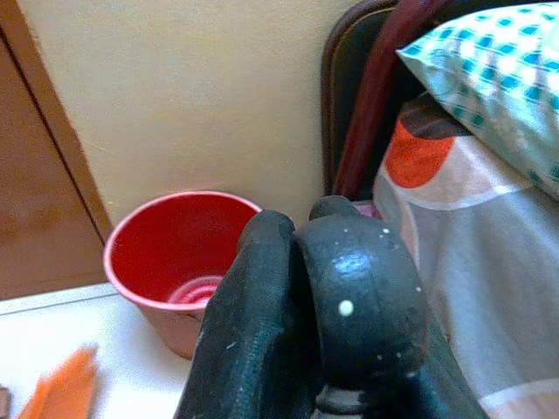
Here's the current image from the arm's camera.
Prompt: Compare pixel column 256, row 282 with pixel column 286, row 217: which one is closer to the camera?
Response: pixel column 256, row 282

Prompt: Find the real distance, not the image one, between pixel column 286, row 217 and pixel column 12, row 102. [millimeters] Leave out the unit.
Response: 594

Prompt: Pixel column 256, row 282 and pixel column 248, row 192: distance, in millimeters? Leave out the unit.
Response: 657

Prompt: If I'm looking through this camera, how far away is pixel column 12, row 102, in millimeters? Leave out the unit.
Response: 511

